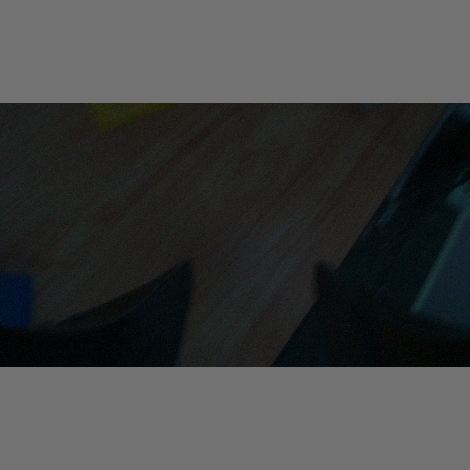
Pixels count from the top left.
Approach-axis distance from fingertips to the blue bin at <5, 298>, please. 0.031 m
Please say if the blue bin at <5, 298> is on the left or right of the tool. Left
